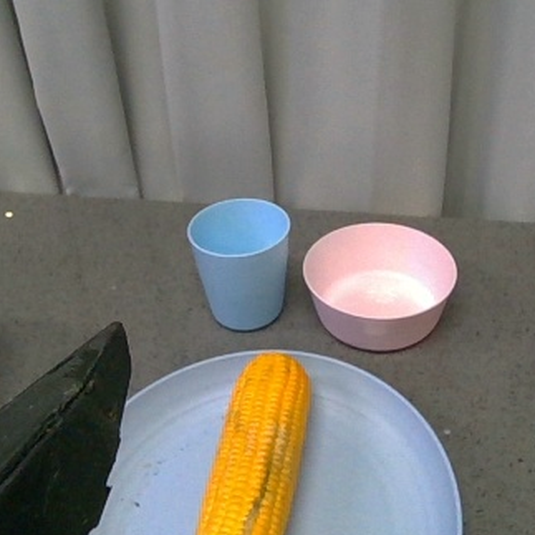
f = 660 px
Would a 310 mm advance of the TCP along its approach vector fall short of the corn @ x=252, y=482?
No.
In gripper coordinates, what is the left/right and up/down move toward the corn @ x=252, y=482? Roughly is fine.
0.05 m left; 0.23 m down.
